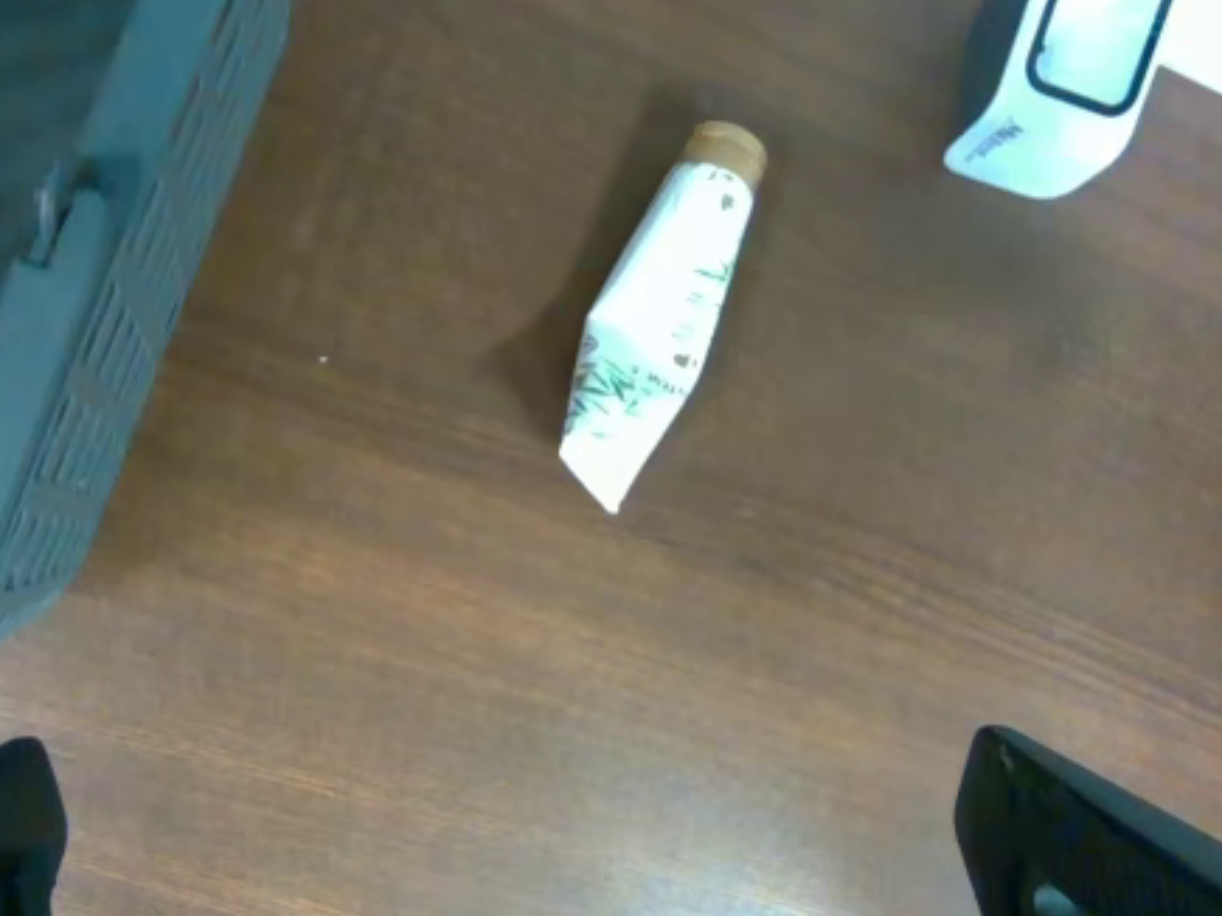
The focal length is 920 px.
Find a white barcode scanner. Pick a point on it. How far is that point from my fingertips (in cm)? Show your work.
Where the fingertips would meet: pixel (506, 786), depth ~ 9.5 cm
White barcode scanner: pixel (1066, 35), depth ~ 51.2 cm
Forward = object depth - fingertip depth = 51.2 - 9.5 = 41.7 cm
Right of the fingertips ~ 31.3 cm
Down from the fingertips ~ -27.7 cm
Total distance = sqrt(forward**2 + right**2 + down**2) = sqrt(41.7**2 + 31.3**2 + (-27.7)**2) = 59.0 cm
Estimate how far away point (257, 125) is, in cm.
48.7
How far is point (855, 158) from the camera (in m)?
0.56
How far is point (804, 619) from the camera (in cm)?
51.6
